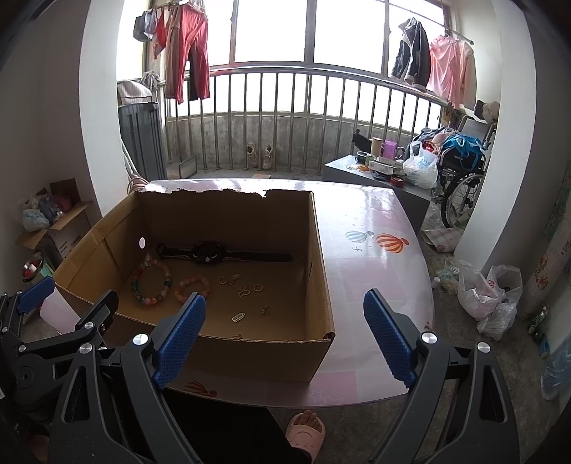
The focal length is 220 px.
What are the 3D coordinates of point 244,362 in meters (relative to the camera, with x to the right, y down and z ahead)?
(-0.031, 0.100, 0.152)

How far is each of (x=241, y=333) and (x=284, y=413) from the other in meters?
0.525

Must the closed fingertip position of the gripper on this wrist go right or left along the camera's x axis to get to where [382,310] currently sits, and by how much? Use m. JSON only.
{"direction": "right", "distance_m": 0.043}

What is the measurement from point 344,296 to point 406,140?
2.066 metres

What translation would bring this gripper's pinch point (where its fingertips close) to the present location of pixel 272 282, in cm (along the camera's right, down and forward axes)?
(-1.6, 3.0, 17.9)

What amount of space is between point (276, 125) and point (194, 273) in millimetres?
1858

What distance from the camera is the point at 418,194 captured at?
31.87 inches

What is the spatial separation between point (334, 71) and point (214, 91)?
1099 millimetres

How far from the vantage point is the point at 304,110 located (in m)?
1.722

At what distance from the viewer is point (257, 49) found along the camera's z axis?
1.518 metres

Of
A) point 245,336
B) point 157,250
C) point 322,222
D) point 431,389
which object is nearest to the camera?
point 431,389

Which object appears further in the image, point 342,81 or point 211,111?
point 211,111

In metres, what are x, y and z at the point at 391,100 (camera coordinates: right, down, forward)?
(0.980, -1.226, 1.534)

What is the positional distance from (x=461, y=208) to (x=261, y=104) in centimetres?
186.1

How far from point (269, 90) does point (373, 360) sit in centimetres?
203.1

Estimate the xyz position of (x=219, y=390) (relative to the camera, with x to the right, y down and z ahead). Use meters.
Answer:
(-0.065, 0.157, 0.176)

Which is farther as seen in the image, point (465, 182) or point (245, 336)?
point (465, 182)

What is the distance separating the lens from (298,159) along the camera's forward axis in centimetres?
200.7

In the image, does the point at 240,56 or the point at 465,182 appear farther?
the point at 240,56

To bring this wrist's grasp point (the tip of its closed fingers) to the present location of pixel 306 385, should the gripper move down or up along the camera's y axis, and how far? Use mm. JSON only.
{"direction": "down", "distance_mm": 117}

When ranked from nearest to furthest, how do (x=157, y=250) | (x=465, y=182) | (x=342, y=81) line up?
(x=157, y=250), (x=465, y=182), (x=342, y=81)

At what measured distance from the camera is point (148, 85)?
1.453 meters

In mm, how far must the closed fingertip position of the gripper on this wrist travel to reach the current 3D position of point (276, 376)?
103

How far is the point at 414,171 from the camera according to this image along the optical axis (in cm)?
88.4

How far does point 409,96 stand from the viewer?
146.6 centimetres

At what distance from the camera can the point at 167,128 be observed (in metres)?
1.880

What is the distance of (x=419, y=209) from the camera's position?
81.0 cm
